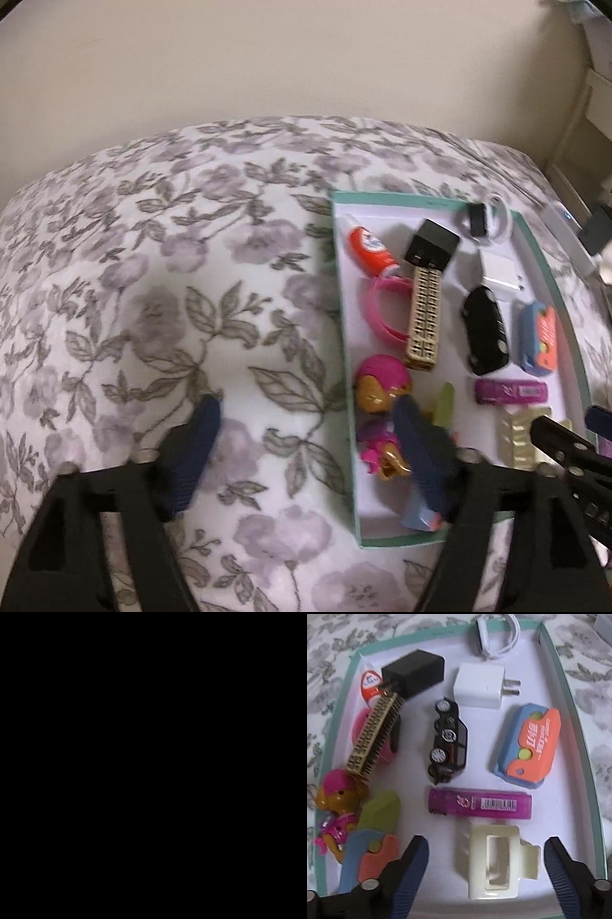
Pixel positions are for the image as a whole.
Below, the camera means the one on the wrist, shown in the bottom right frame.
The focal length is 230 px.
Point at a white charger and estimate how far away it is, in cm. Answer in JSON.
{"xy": [480, 686], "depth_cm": 18.5}
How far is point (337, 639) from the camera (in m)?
0.285
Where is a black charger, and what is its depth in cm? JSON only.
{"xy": [413, 671], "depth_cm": 17.9}
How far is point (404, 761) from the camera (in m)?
0.198
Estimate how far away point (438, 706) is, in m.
0.172
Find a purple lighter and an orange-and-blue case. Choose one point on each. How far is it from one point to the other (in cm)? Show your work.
Purple lighter: pixel (480, 805), depth ≈ 17.0 cm
Orange-and-blue case: pixel (528, 744), depth ≈ 17.1 cm
Difference across the image ≈ 5.9 cm
Depth difference = 17.1 - 17.0 = 0.1 cm
Distance = sqrt(difference across the image^2 + depth difference^2) = sqrt(5.9^2 + 0.1^2) = 5.9 cm
